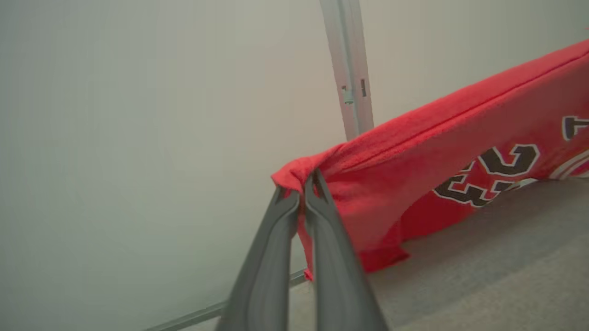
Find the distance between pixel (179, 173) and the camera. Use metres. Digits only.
0.403

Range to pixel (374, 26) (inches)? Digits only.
15.4

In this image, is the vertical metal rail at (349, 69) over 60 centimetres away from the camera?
nope

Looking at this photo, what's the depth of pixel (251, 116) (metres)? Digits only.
0.394

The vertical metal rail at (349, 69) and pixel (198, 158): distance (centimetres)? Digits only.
31.8

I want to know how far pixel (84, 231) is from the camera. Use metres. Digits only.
0.404

